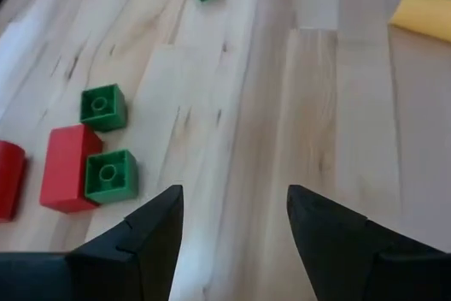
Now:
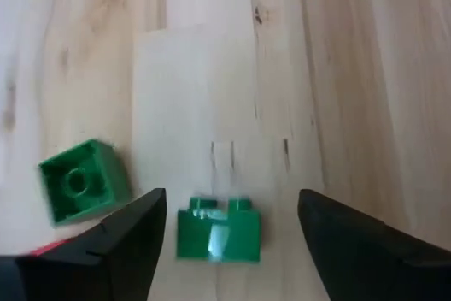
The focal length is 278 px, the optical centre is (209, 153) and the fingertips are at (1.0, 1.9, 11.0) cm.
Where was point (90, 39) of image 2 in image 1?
[129, 42]
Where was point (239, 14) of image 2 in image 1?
[215, 44]
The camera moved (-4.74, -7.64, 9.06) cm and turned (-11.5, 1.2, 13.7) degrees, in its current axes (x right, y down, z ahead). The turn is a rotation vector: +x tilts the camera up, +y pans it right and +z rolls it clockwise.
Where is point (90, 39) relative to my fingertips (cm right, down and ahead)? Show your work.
Match in image 1: (129, 42)
Lens distortion: small
With the camera's turn undone = (129, 42) rotated by (11.5, -1.2, -13.7) degrees = (80, -3)
Parallax in y = -3 - 39 = -42 px
Pixels from centre = -3 - 153 = -156 px
Depth = (focal length × move down - pixels from centre × move ahead) / parallax = (278 × (-7.64) - (-156) × 9.06) / (-42) = (-2123.92 - (-1413.36)) / (-42) = -710.56 / (-42) = 16.9 cm
Right of the camera = (x - centre x) × depth / focal length = (90 - 209) × 16.9 / 278 = -7.2 cm
Down from the camera = (y - centre y) × depth / focal length = (39 - 153) × 16.9 / 278 = -6.9 cm
From the fingertips = (right, down, depth) - fingertips = (-7.2, -6.9, 16.9) - (1.0, 1.9, 11.0) = (-8.2, -8.8, 5.9) cm
Is that point where the fingertips would close? no
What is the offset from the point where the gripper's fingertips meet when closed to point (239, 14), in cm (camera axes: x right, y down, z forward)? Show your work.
Match in image 1: (215, 44)
Lens distortion: small
With the camera's turn undone = (215, 44) rotated by (11.5, -1.2, -13.7) degrees = (174, -24)
Parallax in x = 174 - 239 = -65 px
Pixels from centre = 174 - 209 = -35 px
Depth = (focal length × move right - pixels from centre × move ahead) / parallax = (278 × (-4.74) - (-35) × 9.06) / (-65) = (-1317.72 - (-317.1)) / (-65) = -1000.62 / (-65) = 15.4 cm
Right of the camera = (x - centre x) × depth / focal length = (239 - 209) × 15.4 / 278 = 1.7 cm
Down from the camera = (y - centre y) × depth / focal length = (14 - 153) × 15.4 / 278 = -7.7 cm
From the fingertips = (right, down, depth) - fingertips = (1.7, -7.7, 15.4) - (1.0, 1.9, 11.0) = (0.7, -9.6, 4.4) cm
Is that point where the fingertips would close? no
